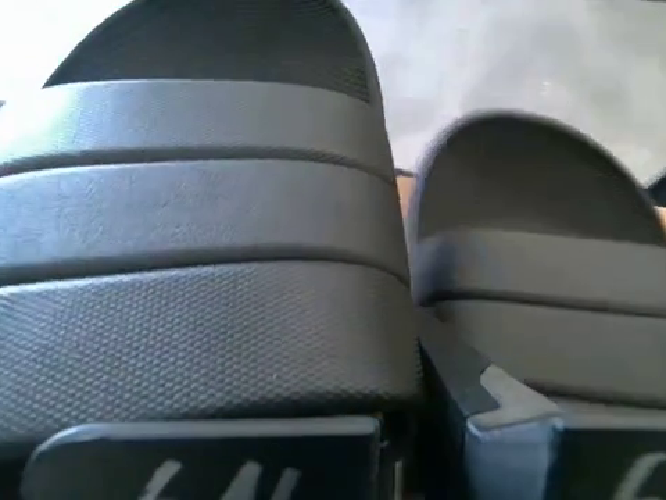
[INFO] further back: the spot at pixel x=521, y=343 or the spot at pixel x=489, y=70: the spot at pixel x=489, y=70
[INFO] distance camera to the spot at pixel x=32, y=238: 6.6 cm
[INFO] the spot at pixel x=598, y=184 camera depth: 13.7 cm
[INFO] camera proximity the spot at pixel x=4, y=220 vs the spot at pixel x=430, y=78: the spot at pixel x=4, y=220
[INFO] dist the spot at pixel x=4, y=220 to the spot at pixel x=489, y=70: 112.1 cm
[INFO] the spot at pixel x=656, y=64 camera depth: 101.3 cm
